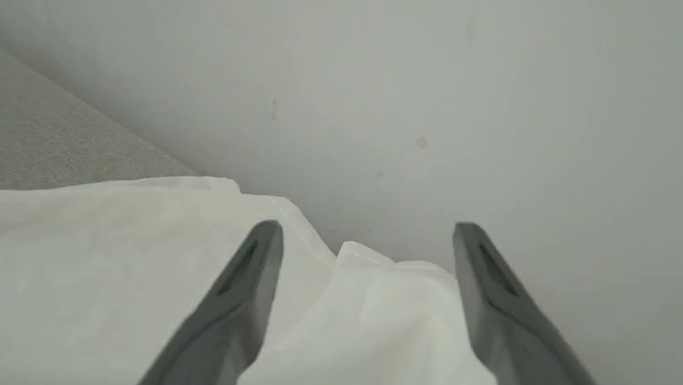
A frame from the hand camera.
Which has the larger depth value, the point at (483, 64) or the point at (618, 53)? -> the point at (483, 64)
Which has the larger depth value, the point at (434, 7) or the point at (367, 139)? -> the point at (367, 139)
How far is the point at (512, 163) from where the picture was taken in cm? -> 29.9 cm
